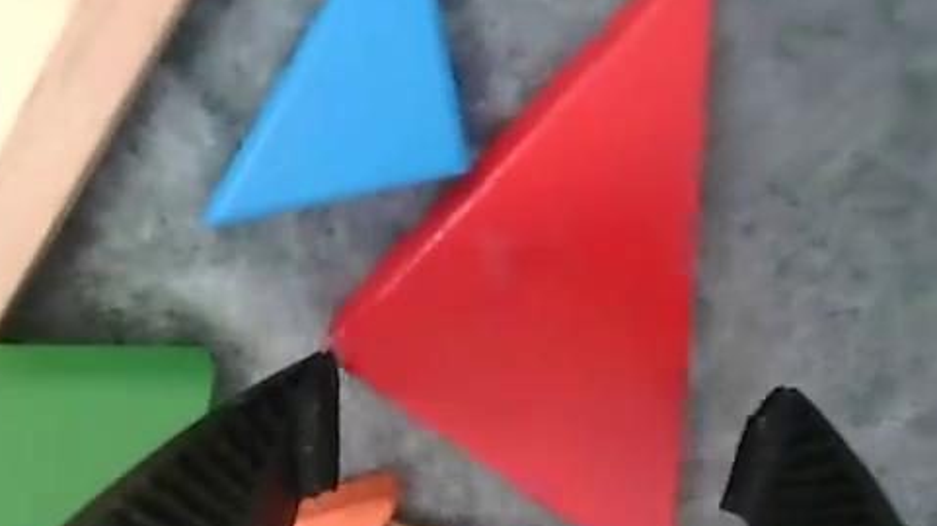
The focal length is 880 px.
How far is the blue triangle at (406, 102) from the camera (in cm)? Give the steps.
Actual size ≈ 2.2 cm
Opposite edges: (301, 43), (465, 136)
Apparent size = sqrt((465 - 301)^2 + (136 - 43)^2) = 189 px
Depth = focal length * actual size / apparent size = 880 * 2.2 / 189 = 10.2 cm
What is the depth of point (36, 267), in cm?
11.7
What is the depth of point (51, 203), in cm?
10.6
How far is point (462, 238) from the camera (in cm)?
10.9
